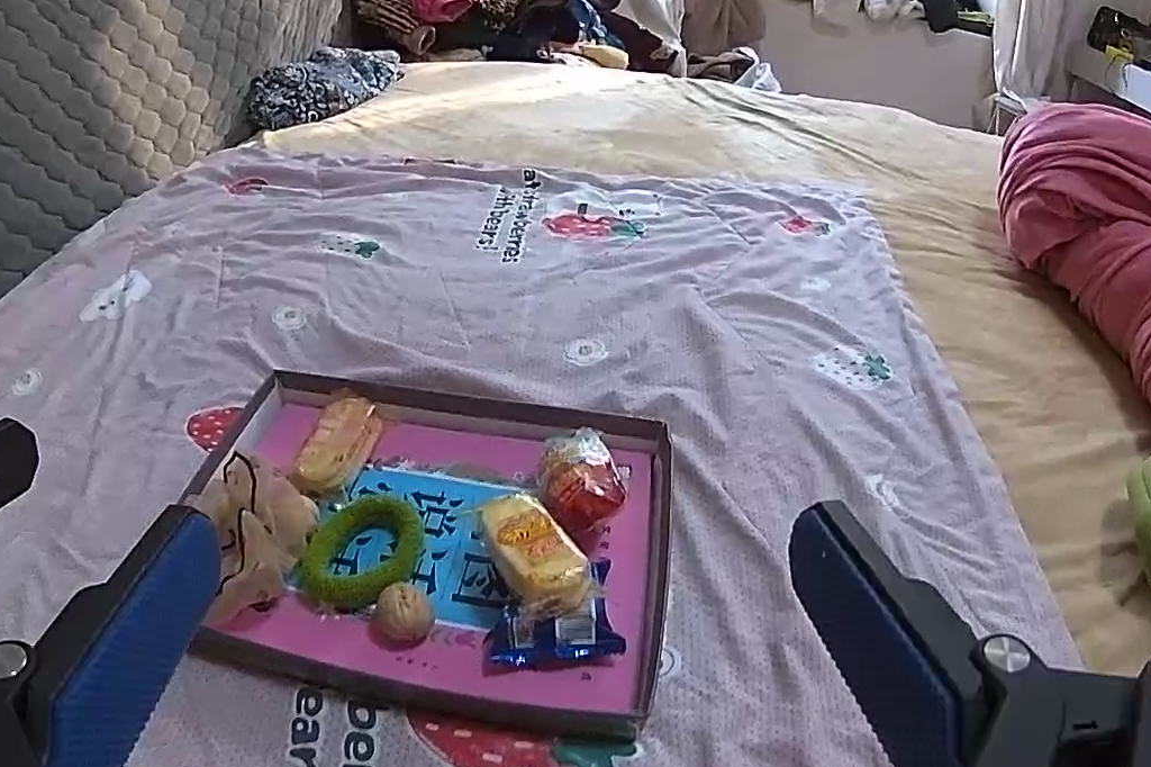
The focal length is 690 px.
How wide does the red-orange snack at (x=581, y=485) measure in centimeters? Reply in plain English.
Just about 4.7 centimeters.

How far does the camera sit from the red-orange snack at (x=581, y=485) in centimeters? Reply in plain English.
40.3 centimeters or so.

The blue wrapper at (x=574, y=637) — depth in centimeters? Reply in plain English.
33.9 centimeters.

